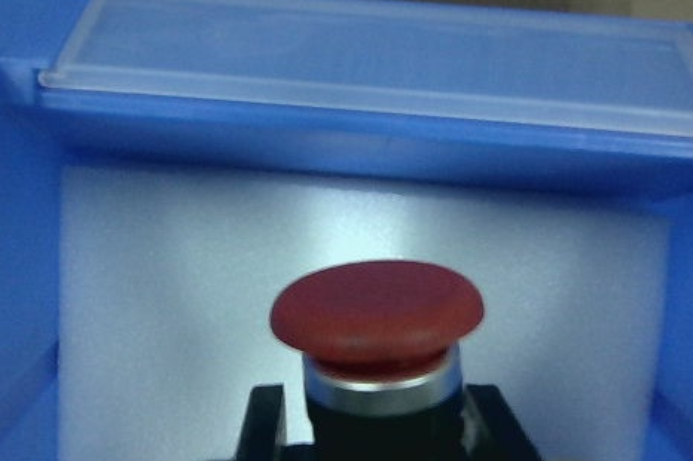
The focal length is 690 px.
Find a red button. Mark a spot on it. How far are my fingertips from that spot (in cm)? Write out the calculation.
Where the fingertips would meet: at (375, 427), depth ≈ 16.0 cm
Red button: at (385, 318), depth ≈ 12.7 cm
Forward = object depth - fingertip depth = 12.7 - 16.0 = -3.3 cm
Right of the fingertips ≈ 0.0 cm
Down from the fingertips ≈ -3.2 cm
Total distance = √(forward² + right² + down²) = √((-3.3)² + 0.0² + (-3.2)²) = 4.6 cm
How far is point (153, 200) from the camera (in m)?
0.195
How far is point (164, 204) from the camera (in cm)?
19.5
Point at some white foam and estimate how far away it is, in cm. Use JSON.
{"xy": [177, 256], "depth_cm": 19.8}
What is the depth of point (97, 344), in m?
0.202
